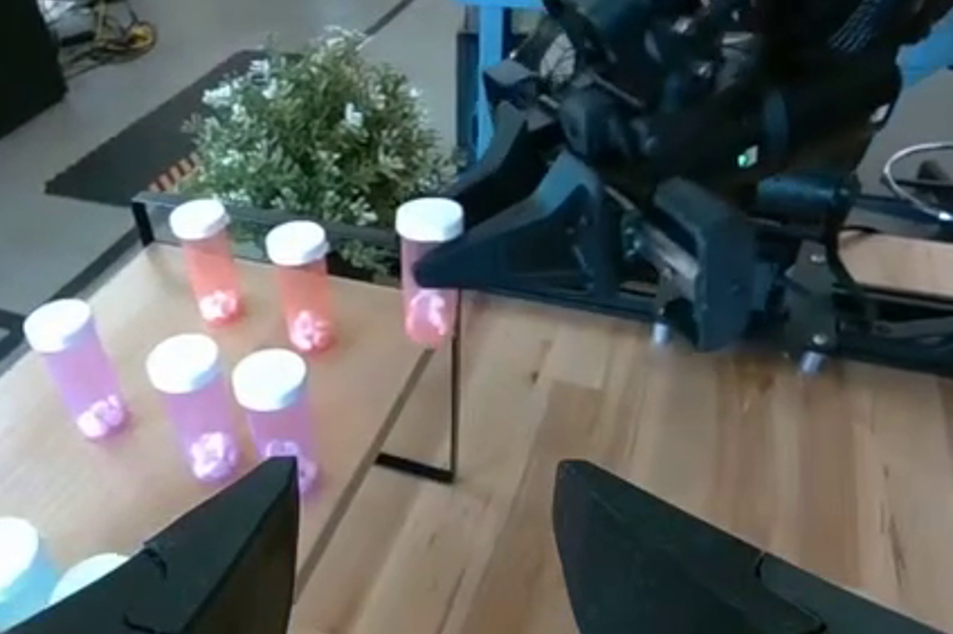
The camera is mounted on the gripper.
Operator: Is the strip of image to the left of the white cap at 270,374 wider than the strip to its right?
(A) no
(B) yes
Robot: A
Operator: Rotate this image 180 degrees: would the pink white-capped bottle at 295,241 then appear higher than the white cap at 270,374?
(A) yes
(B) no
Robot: B
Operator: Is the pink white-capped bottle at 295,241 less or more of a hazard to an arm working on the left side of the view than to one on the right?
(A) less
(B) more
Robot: B
